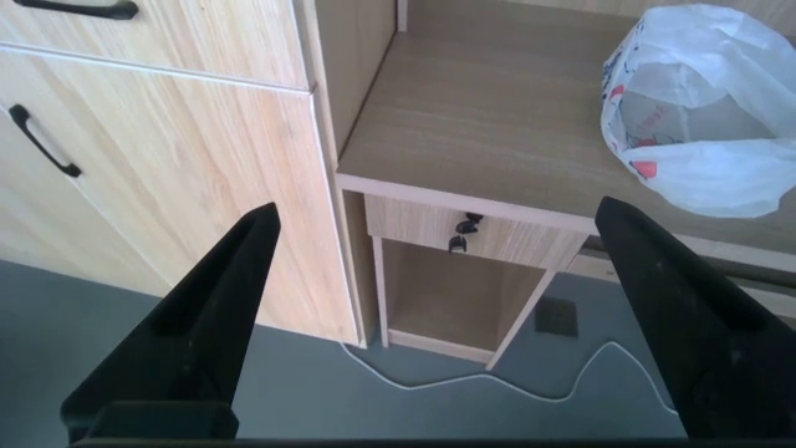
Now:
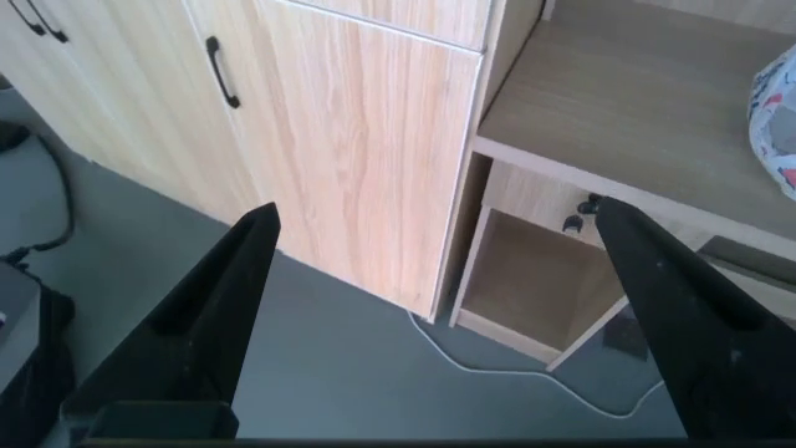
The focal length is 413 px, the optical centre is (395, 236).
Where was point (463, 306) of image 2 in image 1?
[390, 327]
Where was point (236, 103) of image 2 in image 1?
[76, 171]
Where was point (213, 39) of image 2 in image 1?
[18, 107]
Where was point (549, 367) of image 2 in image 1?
[488, 366]
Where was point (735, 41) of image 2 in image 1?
[587, 29]
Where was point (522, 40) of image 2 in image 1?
[377, 58]
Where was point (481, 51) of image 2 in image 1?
[310, 89]
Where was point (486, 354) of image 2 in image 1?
[425, 367]
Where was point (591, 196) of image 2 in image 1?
[468, 215]
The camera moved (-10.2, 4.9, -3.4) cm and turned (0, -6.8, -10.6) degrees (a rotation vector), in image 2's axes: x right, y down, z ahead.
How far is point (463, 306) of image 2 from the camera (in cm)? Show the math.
In image 1: (390, 327)
Lens distortion: small
With the camera's turn undone = (390, 327) rotated by (0, 6.8, 10.6) degrees = (422, 329)
Disparity in x = 422 - 463 = -41 px
Pixels from centre = 422 - 395 = 27 px
Depth = (focal length · move right - pixels from centre · move ahead) / disparity = (413 · (-10.2) - 27 · (-3.4)) / (-41) = (-4212.6 - (-91.8)) / (-41) = -4120.8 / (-41) = 100.5 cm
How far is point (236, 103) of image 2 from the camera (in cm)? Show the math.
In image 1: (76, 171)
Lens distortion: small
With the camera's turn undone = (76, 171) rotated by (0, 6.8, 10.6) degrees = (163, 127)
Disparity in x = 163 - 236 = -73 px
Pixels from centre = 163 - 395 = -232 px
Depth = (focal length · move right - pixels from centre · move ahead) / disparity = (413 · (-10.2) - (-232) · (-3.4)) / (-73) = (-4212.6 - 788.8) / (-73) = -5001.4 / (-73) = 68.5 cm
